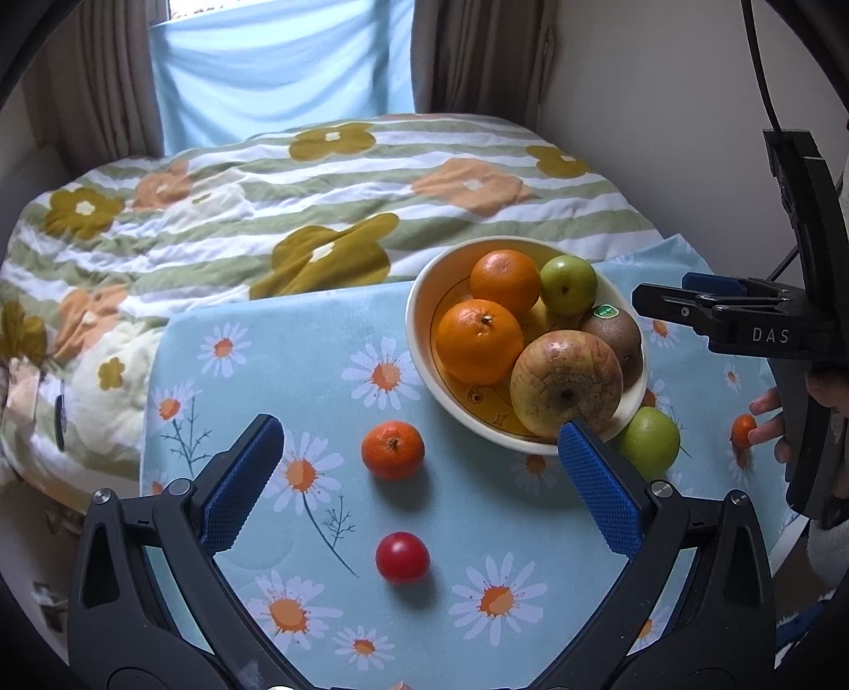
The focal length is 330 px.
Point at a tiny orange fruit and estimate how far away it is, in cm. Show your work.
Location: (505, 276)
Endpoints: (475, 265), (539, 293)
Apparent span = √((539 - 475)² + (293 - 265)²) = 70 px
Physical span ≈ 5.6 cm
Depth = focal length · physical span / apparent span = 330 · 5.6 / 70 = 26.4 cm
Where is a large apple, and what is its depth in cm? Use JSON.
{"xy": [567, 377], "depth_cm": 17.0}
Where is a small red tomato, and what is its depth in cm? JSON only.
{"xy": [402, 557], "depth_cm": 14.7}
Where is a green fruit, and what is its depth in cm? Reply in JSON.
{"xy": [650, 441], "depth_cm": 16.9}
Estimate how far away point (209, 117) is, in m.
0.95
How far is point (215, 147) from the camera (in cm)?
81.4
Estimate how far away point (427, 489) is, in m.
0.19
